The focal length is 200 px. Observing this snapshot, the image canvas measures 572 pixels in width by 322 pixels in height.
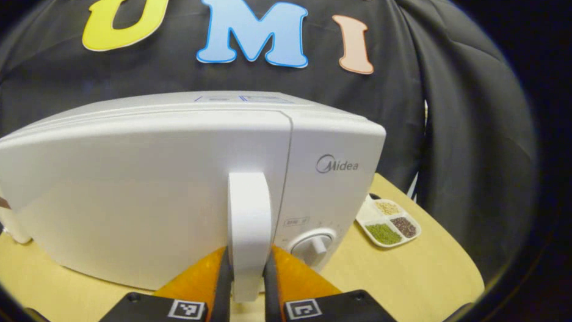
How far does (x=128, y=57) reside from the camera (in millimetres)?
356

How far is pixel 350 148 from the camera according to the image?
0.119 metres

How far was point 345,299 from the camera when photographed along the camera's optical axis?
0.063m

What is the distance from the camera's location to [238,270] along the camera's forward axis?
0.315ft

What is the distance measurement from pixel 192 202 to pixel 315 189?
77mm

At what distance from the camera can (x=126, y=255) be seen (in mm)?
109

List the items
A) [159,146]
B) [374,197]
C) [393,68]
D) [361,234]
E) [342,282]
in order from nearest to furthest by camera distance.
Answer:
[159,146] → [342,282] → [361,234] → [374,197] → [393,68]

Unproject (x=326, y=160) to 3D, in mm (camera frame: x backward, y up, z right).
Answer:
(-116, 0, 25)

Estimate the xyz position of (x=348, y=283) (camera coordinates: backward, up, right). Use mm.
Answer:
(-238, -212, 110)

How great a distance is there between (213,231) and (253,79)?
1.794 ft

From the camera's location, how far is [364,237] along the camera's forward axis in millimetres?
343

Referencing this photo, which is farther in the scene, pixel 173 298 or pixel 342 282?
pixel 342 282

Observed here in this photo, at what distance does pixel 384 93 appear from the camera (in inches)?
28.79

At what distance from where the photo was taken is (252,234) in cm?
8.8

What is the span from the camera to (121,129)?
0.243ft

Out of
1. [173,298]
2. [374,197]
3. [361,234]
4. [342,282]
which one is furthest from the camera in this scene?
[374,197]

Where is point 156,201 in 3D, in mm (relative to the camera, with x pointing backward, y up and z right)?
(-96, -28, -76)

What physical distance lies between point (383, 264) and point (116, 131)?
0.404m

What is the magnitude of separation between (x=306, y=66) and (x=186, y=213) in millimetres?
642

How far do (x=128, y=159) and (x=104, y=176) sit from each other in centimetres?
2.6

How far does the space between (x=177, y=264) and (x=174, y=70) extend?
560 millimetres

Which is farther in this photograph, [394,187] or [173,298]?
[394,187]

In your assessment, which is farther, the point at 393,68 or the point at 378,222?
the point at 393,68
